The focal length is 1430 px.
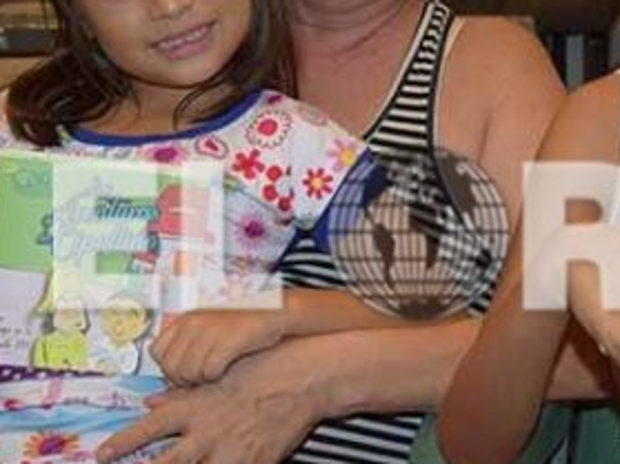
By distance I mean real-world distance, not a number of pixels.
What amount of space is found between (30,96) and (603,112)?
61cm

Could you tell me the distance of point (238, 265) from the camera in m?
1.41

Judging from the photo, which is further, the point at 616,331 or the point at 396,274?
the point at 396,274

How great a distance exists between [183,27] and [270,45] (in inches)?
3.9

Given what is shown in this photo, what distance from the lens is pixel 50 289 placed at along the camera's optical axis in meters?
1.33

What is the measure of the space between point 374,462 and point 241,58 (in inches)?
17.1

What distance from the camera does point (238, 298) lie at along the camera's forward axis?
53.8 inches

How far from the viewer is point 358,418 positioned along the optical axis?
1464 mm

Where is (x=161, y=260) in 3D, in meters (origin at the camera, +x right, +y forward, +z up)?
(-0.14, 1.34, -0.03)

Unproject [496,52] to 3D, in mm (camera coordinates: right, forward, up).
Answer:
(199, 1508, 192)

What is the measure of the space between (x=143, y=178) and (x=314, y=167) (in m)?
0.18

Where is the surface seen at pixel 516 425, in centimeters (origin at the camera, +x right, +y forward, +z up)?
(17, 121, -16)

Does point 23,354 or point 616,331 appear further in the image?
point 23,354

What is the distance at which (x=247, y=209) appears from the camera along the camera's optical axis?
142 centimetres

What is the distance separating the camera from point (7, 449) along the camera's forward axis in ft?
4.50

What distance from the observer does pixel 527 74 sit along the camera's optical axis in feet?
4.85

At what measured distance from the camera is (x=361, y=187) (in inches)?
56.6

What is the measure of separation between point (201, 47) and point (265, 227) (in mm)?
191

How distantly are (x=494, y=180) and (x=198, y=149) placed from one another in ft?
0.97

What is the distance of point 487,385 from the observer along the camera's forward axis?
1207 mm
